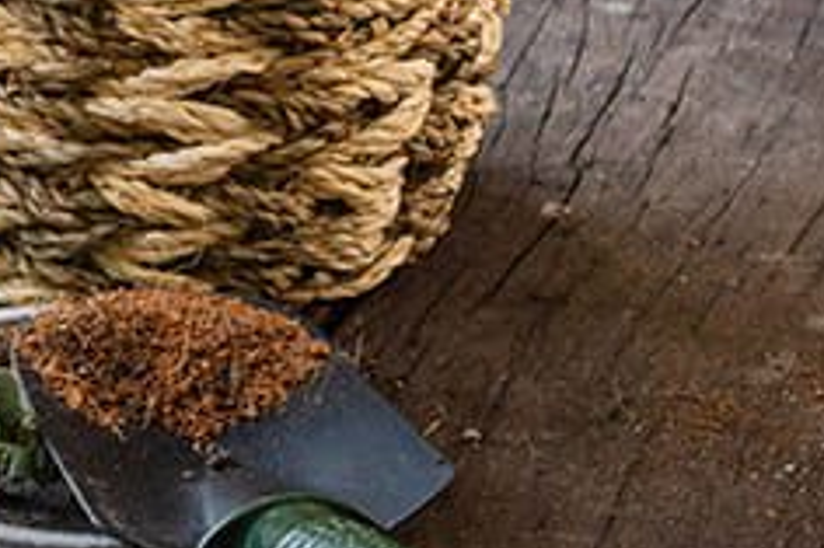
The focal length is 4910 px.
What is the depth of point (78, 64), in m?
1.203
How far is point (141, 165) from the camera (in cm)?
121.2
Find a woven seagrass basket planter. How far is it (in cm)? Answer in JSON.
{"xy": [165, 68], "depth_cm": 120.2}
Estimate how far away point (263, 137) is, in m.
1.215
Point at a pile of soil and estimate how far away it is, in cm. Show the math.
Pixel: (169, 361)
Endpoints: (19, 347), (315, 368)
Size in the image = sqrt((315 - 19)**2 + (368 - 347)**2) = 297 px
Physical size ~ 7.1 cm
Depth = focal length * physical size / size in the image = 4910 * 7.1 / 297 = 117.4 cm
